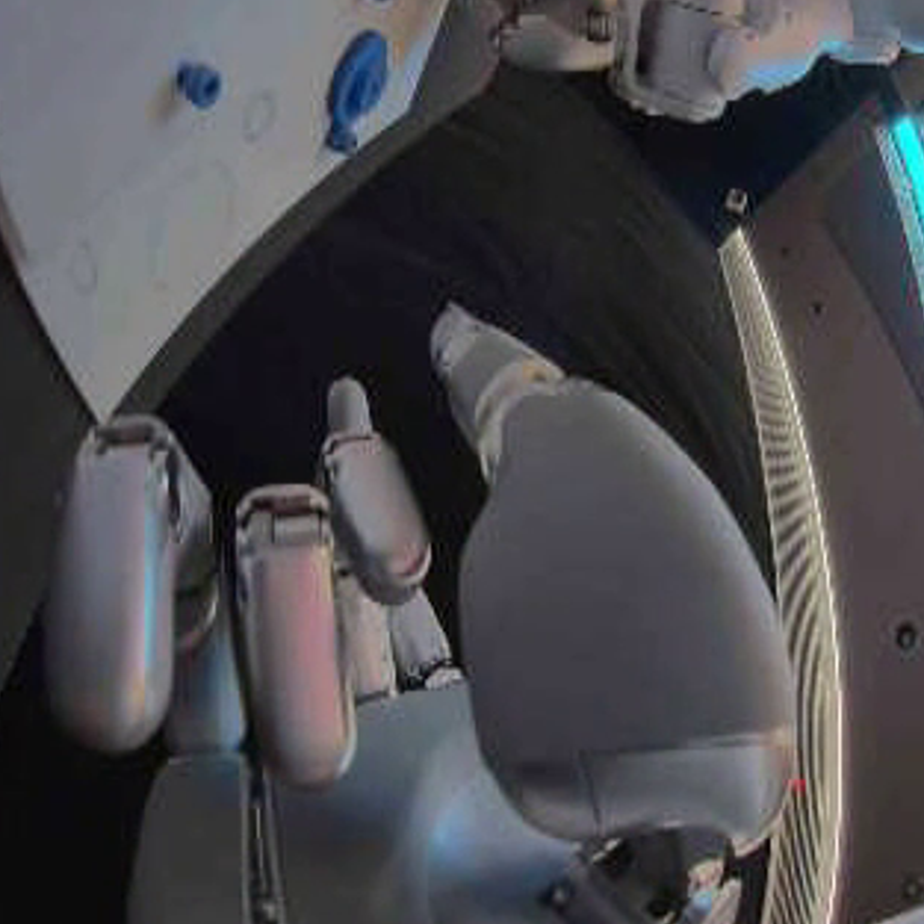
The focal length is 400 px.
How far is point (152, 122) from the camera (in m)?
0.107
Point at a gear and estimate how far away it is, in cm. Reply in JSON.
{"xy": [355, 81], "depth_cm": 22.8}
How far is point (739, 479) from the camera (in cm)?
145.9
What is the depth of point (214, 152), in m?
0.156
